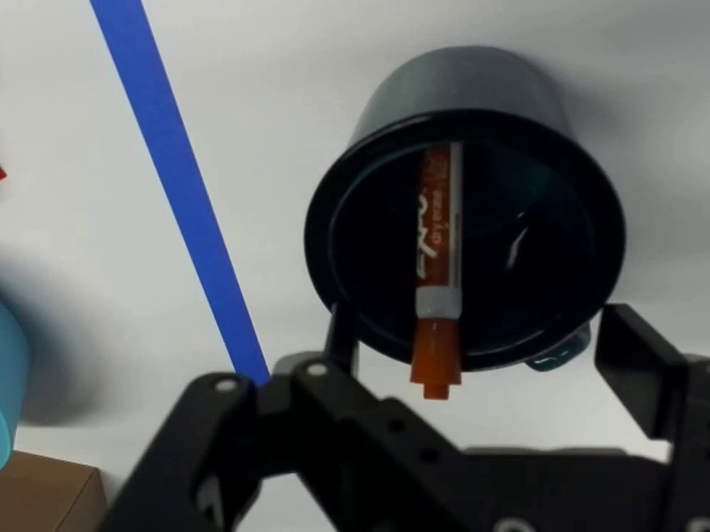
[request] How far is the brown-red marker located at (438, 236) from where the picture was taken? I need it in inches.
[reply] 7.4 inches
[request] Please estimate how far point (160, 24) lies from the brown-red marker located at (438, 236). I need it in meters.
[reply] 0.156 meters
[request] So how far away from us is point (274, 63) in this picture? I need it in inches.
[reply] 9.5 inches
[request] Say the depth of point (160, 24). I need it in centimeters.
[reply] 23.9 centimeters
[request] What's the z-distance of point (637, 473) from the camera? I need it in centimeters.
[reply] 8.9 centimeters
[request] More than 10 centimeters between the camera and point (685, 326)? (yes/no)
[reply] yes
